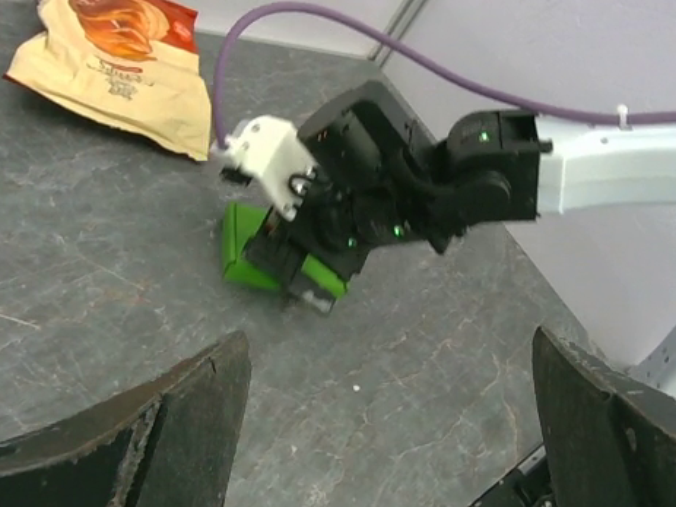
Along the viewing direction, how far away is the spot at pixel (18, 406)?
I'd estimate 405 mm.
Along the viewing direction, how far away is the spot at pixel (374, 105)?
I'd estimate 379 mm.
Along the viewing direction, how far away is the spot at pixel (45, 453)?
I'd estimate 75 mm.
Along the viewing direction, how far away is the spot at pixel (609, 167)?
I'd estimate 357 mm.
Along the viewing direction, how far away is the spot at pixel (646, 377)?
I'd estimate 509 mm.
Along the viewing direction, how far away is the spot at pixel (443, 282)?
I'd estimate 739 mm.
